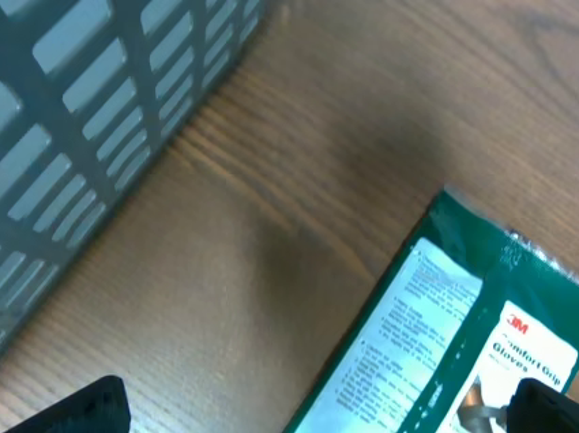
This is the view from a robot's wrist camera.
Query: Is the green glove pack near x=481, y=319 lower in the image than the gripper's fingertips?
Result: no
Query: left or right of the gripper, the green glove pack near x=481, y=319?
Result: right
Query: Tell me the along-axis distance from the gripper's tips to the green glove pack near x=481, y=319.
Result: 160 mm
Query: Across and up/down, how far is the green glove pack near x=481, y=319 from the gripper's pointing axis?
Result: right by 105 mm, down by 93 mm
